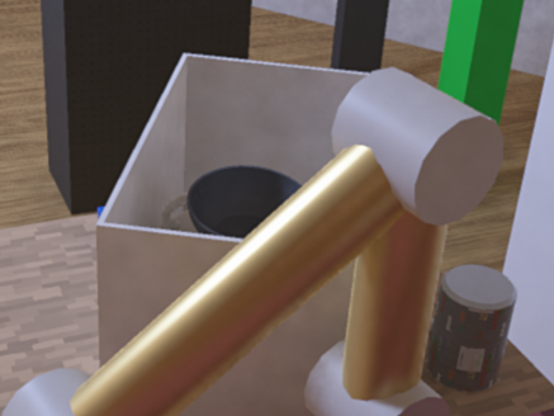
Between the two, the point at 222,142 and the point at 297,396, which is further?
the point at 222,142

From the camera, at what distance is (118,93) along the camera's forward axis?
235.4 cm

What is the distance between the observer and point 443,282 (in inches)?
39.02

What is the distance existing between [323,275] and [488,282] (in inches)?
14.14

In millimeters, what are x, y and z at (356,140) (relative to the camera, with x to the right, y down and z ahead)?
(53, -45, 676)

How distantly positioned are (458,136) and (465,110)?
0.02 meters

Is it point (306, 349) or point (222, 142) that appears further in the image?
point (222, 142)

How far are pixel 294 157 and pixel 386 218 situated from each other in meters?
0.53

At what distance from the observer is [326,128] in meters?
1.18

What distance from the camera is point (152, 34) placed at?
91.19 inches

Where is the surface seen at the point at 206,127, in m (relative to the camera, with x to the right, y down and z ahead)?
(-0.084, -0.095, 1.191)

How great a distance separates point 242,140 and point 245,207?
20.5 cm

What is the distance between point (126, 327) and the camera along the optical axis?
2.875 ft

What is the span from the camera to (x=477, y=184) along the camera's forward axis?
2.215 ft

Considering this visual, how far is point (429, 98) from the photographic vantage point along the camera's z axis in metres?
0.66

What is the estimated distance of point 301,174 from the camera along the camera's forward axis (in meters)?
1.21

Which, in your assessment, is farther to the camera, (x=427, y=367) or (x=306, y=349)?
(x=427, y=367)
